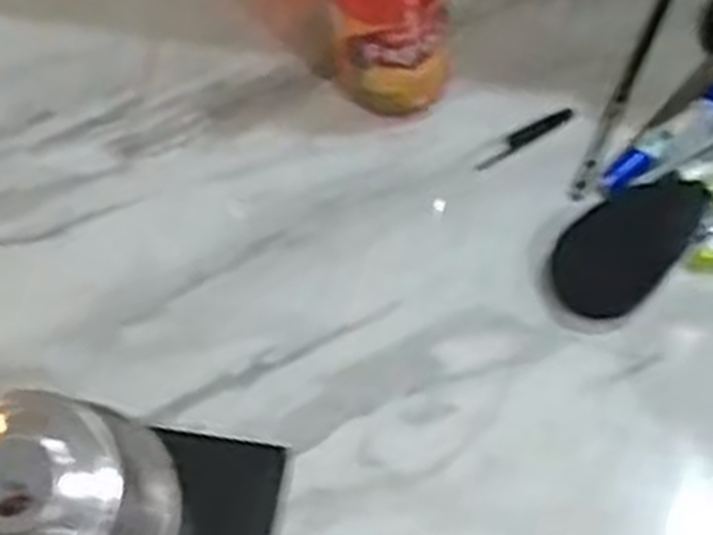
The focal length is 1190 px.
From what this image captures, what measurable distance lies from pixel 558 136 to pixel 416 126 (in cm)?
8.0

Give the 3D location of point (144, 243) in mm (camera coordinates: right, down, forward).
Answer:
(-117, -12, 679)

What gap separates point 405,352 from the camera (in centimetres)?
63.9

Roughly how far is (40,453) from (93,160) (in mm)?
278

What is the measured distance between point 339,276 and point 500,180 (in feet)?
0.344

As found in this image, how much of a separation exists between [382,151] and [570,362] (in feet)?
0.532

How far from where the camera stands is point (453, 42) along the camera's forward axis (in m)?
0.694

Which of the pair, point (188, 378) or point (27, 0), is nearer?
point (188, 378)

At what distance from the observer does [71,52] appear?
2.347ft

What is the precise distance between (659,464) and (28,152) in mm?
391

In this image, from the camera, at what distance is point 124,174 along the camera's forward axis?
0.696 m

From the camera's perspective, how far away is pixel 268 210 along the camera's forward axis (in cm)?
68.1

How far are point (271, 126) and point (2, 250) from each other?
0.541ft

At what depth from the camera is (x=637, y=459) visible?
1.973ft

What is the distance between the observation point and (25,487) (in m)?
0.441

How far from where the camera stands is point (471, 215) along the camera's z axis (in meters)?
0.664

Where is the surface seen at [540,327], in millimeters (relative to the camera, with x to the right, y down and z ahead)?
(99, 33, 637)

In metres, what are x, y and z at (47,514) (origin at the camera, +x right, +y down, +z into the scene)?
(-0.113, 0.091, 0.440)

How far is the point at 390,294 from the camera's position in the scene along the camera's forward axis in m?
0.653

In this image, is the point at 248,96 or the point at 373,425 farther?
the point at 248,96
